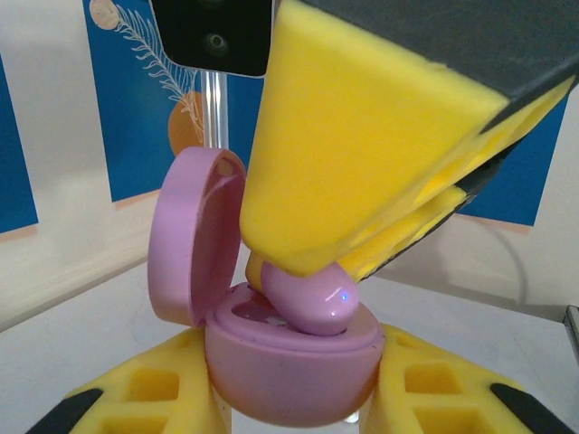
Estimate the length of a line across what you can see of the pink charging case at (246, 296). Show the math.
True size ~ 5.3 cm
Opposite edges: (159, 195), (347, 415)
Size in pixels = sqrt((347 - 159)**2 + (415 - 195)**2) = 289 px
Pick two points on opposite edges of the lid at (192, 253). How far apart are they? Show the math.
True size ~ 3.5 cm
Opposite edges: (184, 323), (206, 149)
Size in pixels = sqrt((206 - 184)**2 + (323 - 149)**2) = 175 px
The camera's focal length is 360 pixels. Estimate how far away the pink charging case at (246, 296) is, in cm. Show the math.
Depth = focal length * true size / size in pixels = 360 * 5.3 / 289 = 6.6 cm
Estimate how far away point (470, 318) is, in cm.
54.8
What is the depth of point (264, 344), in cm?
6.2
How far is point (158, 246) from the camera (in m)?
0.063
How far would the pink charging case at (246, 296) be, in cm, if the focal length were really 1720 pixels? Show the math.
Depth = focal length * true size / size in pixels = 1720 * 5.3 / 289 = 31.5 cm
